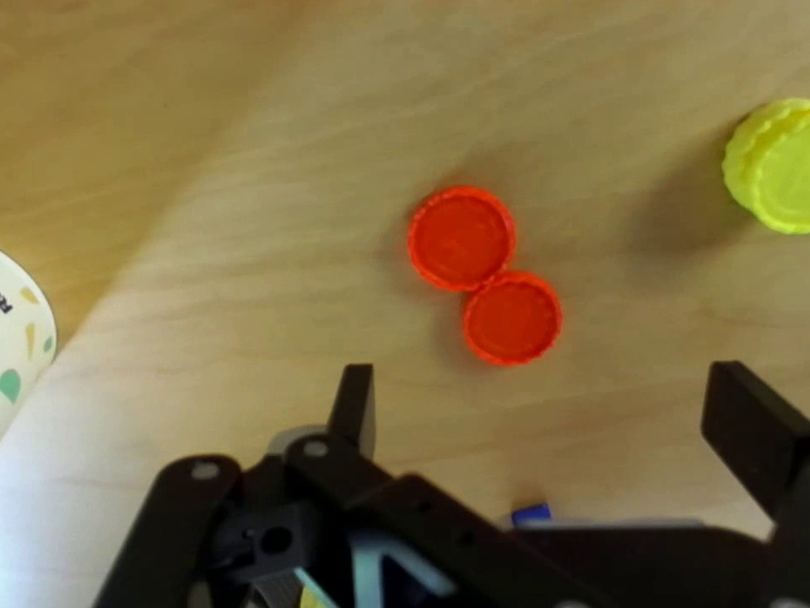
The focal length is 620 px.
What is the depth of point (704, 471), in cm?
23.8
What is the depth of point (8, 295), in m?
0.18
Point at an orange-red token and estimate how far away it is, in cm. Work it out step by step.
Pixel: (511, 323)
Edge pixels: (471, 347), (554, 292)
Span in pixels = sqrt((554 - 471)**2 + (347 - 292)**2) = 100 px
True span ~ 3.1 cm
Depth = focal length * true span / span in pixels = 620 * 3.1 / 100 = 19.2 cm
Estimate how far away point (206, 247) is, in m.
0.19
